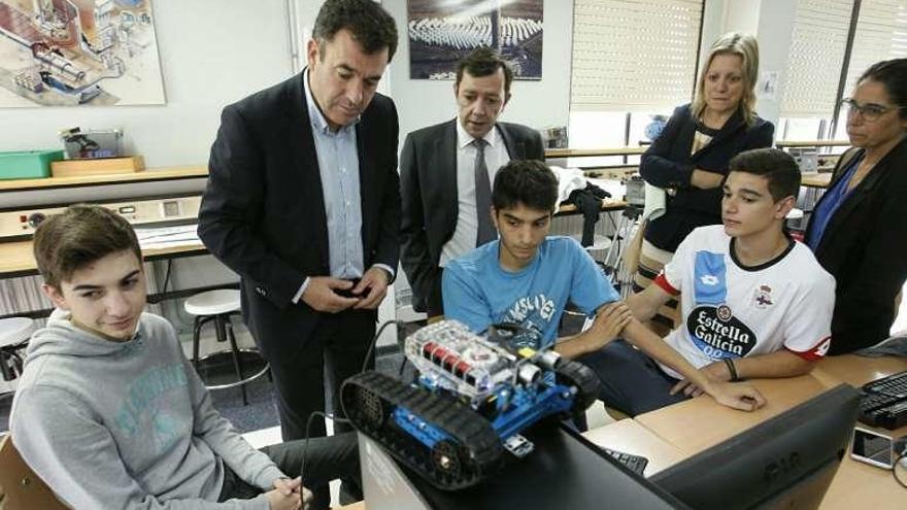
What would you say the width of the blonde woman at (701,156) is? Give it in centimeters. Roughly is fine. Don't use digits. -> Thirty-seven centimetres.
